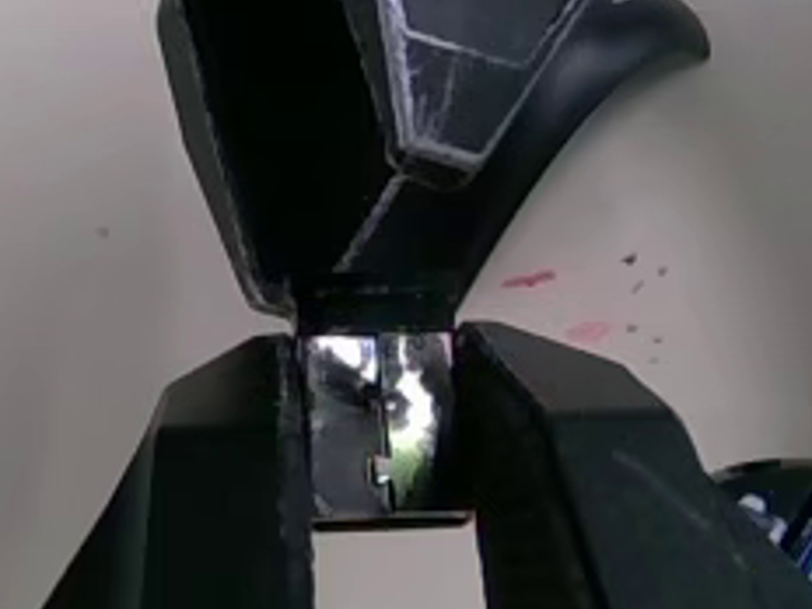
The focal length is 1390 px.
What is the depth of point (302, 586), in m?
0.071
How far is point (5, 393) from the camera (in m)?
0.327
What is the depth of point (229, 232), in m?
0.112
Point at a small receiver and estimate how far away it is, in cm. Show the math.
Position in the image: (386, 435)
Edges: (374, 339), (381, 521)
Apparent size = sqrt((381 - 374)**2 + (521 - 339)**2) = 182 px
Physical size ~ 1.3 cm
Distance = focal length * physical size / apparent size = 1390 * 1.3 / 182 = 9.9 cm
